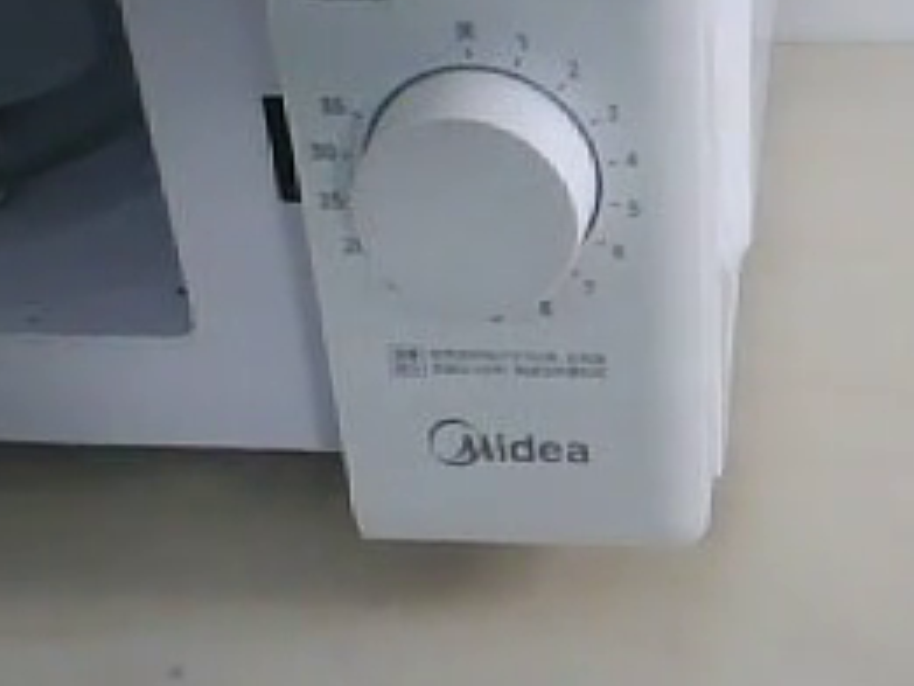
the knob panel physical width ... 0.045m
lens-to-knob panel distance ... 0.319m
